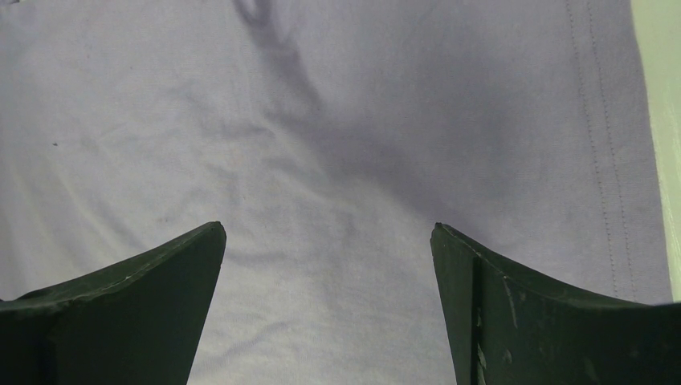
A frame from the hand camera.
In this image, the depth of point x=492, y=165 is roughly 16.7 centimeters.
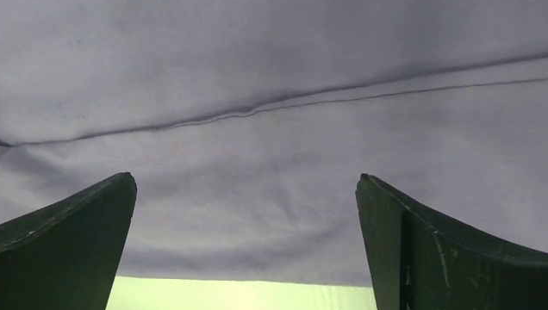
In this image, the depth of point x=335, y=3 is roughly 15.9 centimeters.
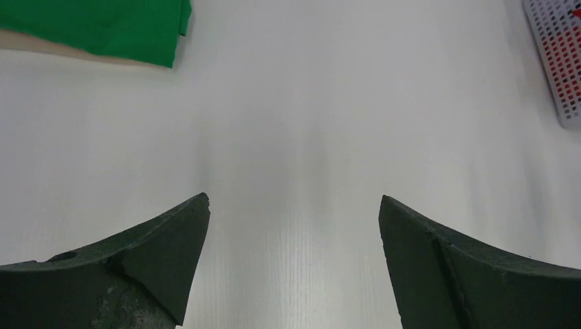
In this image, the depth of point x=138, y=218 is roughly 30.8 centimeters.
